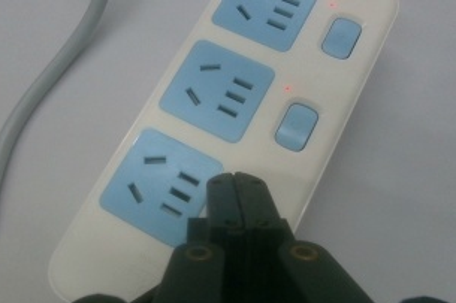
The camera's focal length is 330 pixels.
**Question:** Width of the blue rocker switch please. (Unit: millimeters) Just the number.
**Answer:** 11

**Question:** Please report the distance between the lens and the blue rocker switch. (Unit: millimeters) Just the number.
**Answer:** 118

